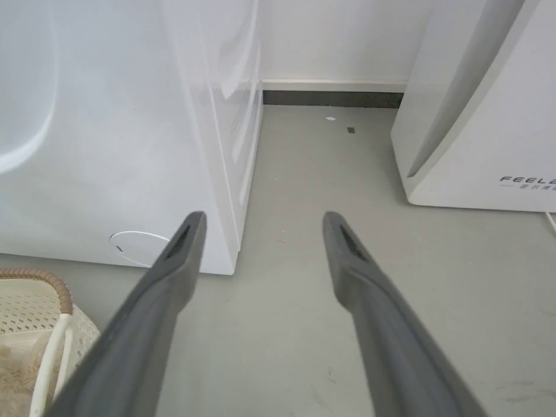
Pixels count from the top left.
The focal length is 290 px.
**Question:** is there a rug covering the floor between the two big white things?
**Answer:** no, the floor there is bare and grey.

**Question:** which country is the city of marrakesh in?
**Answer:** morocco

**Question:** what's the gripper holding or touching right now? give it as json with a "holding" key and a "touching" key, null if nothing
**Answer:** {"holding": null, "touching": null}

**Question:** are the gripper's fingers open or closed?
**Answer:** the gripper's fingers are open, with a wide gap between them.

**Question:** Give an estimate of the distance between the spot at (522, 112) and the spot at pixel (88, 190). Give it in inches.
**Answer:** 20.7 inches

